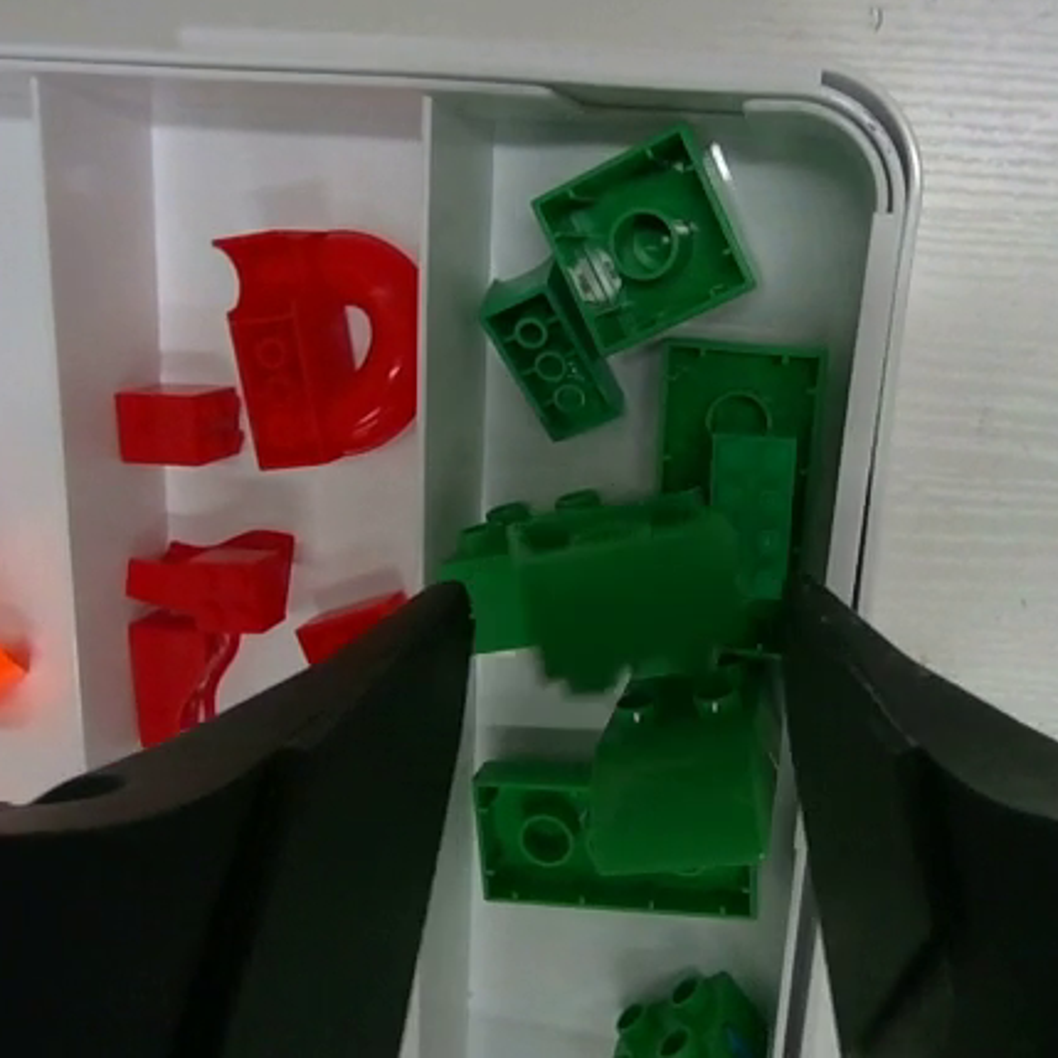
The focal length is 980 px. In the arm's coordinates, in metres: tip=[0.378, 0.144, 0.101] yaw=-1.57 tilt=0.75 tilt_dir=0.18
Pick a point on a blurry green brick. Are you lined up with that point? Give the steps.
Blurry green brick: pixel (605, 578)
Where the gripper would land if lowered straight down: (651, 562)
Offset right in the image ≈ -0.008 m
Offset up in the image ≈ -0.003 m
Image right, in the arm's axes = (cos(yaw), sin(yaw)) = (cos(-1.57), sin(-1.57)) = (0.001, -1.000)
Image up, in the arm's axes = (-sin(yaw), cos(yaw)) = (1.000, 0.001)
Move = offset right * image right + offset up * image up = -0.008 * (0.001, -1.000) + (-0.003) * (1.000, 0.001) = (-0.003, 0.008) m
New position = tip + move = (0.378, 0.144) + (-0.003, 0.008) = (0.375, 0.152) m
Length of the move = sqrt((-0.003)^2 + 0.008^2) = 0.009 m
Lined up (within 0.02 m)? 0.009 < 0.02, so yes
